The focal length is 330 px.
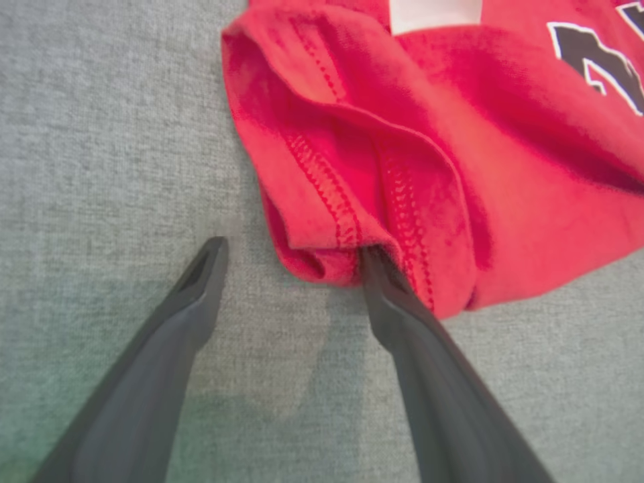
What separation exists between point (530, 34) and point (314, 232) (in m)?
0.143

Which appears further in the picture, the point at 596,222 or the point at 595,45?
the point at 595,45

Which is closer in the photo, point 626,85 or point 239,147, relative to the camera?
point 239,147

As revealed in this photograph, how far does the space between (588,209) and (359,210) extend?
107mm

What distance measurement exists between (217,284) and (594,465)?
186 millimetres

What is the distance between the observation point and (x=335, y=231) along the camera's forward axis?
8.4 centimetres

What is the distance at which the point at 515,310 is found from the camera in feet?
0.425

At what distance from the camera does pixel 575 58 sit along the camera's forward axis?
15.6 centimetres

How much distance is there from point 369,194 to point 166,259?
2.33 inches

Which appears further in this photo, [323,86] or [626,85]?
[626,85]

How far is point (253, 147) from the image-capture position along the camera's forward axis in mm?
89

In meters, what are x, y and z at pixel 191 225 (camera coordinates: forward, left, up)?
(0.085, 0.035, 0.004)

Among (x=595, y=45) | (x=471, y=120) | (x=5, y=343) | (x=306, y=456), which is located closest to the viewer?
(x=5, y=343)

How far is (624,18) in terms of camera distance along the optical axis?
0.185m

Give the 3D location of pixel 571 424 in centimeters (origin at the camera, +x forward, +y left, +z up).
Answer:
(14.3, -10.3, -7.6)

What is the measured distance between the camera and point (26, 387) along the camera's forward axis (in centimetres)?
6.8

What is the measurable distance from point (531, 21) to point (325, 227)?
0.147 metres

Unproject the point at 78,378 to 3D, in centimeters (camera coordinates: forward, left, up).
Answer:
(7.3, 5.9, -3.4)

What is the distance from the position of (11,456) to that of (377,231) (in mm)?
104

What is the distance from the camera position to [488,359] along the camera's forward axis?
0.123 meters

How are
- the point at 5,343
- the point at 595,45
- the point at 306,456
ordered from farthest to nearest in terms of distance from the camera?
1. the point at 595,45
2. the point at 306,456
3. the point at 5,343

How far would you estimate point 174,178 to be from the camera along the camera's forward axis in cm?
8.4

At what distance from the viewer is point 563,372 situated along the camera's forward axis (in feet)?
0.459
